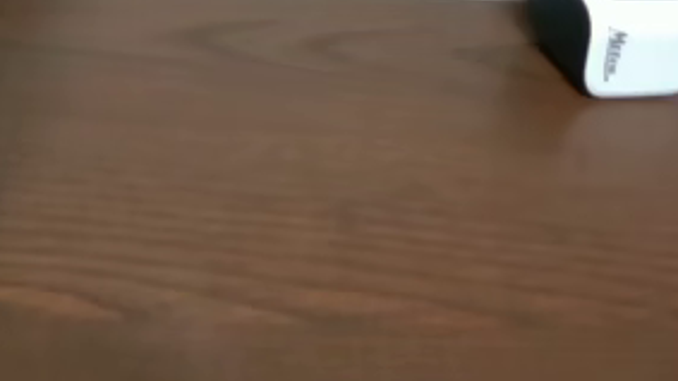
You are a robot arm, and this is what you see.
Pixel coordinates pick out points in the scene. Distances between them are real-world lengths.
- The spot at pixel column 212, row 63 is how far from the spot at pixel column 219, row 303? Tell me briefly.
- Around 20.5 cm.
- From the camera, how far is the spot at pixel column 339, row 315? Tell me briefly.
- 33.3 cm.
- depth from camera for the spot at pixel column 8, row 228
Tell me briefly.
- 35.1 cm.
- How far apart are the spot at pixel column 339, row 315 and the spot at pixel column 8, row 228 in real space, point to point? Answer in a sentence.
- I get 15.4 cm.
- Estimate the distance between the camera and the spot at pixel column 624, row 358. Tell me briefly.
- 33.2 cm or so.
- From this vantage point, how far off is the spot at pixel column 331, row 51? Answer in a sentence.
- The spot at pixel column 331, row 51 sits about 51.8 cm away.
